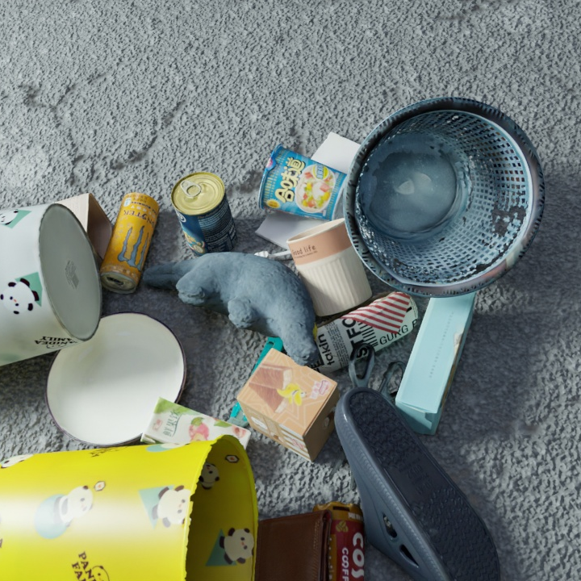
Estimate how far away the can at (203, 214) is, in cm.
104.9
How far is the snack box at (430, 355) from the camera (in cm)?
89.6
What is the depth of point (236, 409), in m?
0.958
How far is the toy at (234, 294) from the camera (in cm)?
96.3
